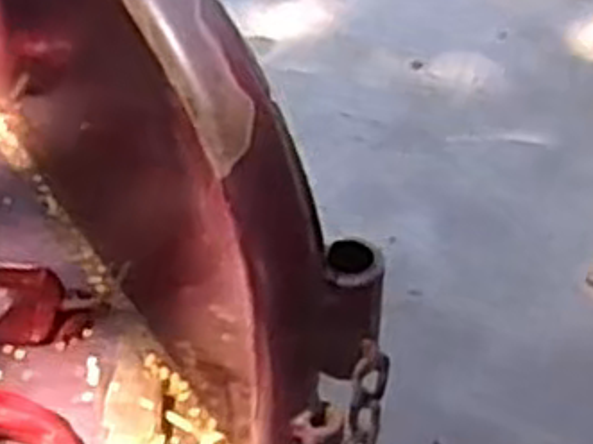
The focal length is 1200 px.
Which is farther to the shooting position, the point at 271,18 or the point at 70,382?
the point at 271,18

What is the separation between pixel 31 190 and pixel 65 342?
0.291ft

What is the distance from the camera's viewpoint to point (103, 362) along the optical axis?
491mm

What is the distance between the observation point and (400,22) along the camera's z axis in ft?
4.193

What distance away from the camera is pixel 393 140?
1176 mm

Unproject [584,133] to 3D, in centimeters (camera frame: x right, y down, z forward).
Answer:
(28.3, -8.7, 117.6)

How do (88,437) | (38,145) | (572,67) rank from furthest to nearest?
(572,67) → (38,145) → (88,437)

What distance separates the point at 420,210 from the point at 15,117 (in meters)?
0.619

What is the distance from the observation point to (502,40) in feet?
4.142

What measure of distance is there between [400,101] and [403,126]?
0.032m

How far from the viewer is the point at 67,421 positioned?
0.473 meters

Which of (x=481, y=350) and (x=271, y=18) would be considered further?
(x=271, y=18)

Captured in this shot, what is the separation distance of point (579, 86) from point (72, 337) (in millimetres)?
837

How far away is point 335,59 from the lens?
1.240m

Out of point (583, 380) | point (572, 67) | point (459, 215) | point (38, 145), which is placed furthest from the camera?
point (572, 67)

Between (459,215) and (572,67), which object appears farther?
(572,67)

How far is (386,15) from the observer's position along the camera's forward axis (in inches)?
50.59

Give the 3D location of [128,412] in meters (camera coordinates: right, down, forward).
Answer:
(-0.066, 0.075, 0.474)

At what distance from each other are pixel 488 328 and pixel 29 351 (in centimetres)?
63.1

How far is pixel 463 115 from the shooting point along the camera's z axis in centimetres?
118.6

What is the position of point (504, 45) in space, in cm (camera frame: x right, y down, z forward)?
(21.7, -18.4, 125.5)

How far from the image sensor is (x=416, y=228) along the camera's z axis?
1.143 metres

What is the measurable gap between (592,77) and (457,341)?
1.077ft
